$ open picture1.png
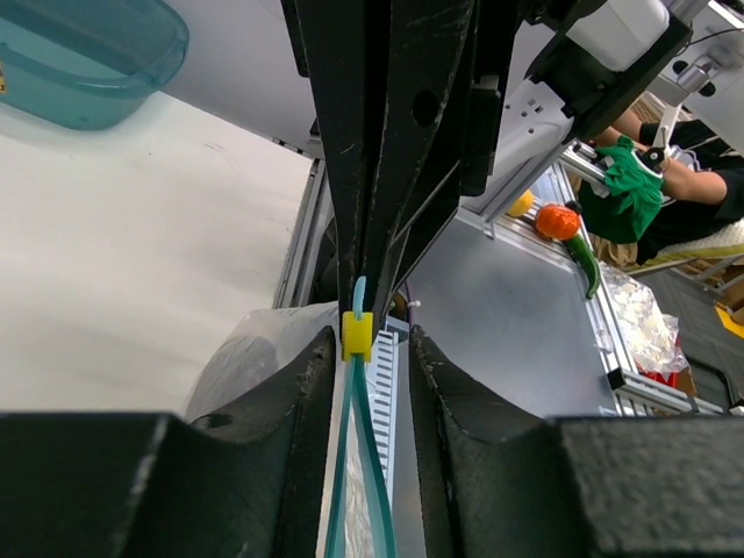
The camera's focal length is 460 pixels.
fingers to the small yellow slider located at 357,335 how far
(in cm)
1.7
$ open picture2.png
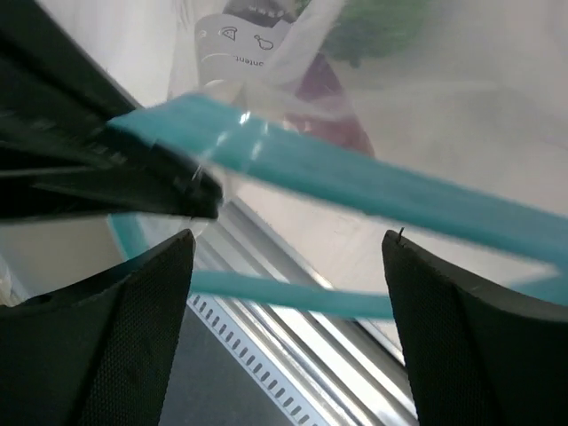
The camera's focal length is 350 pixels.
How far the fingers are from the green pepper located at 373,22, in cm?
18.8
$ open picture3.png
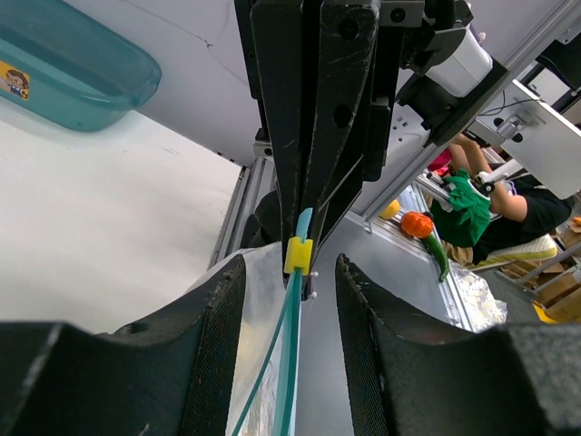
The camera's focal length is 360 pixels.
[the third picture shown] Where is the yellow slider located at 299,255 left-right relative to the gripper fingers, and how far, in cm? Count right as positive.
0.4
